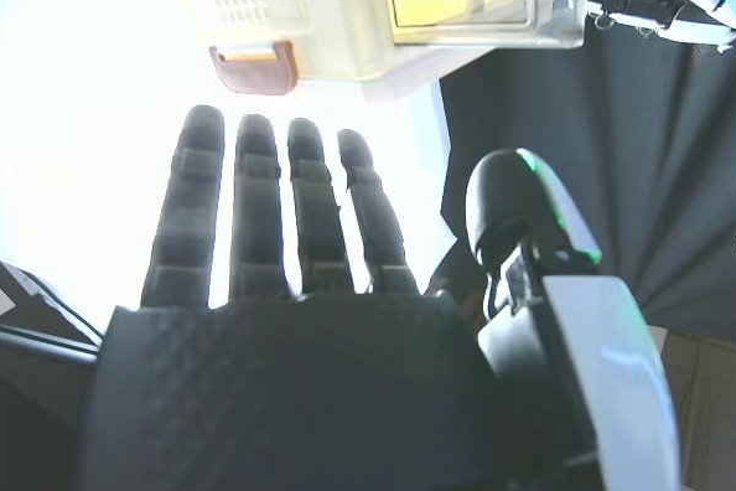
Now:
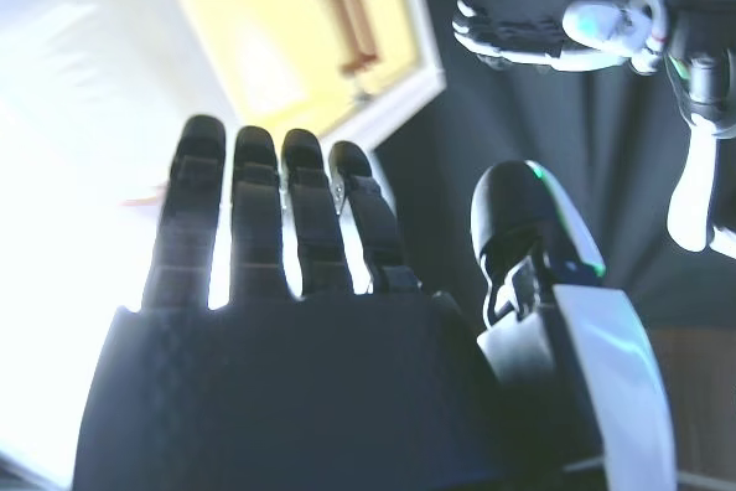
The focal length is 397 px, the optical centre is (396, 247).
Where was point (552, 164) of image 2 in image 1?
[623, 141]
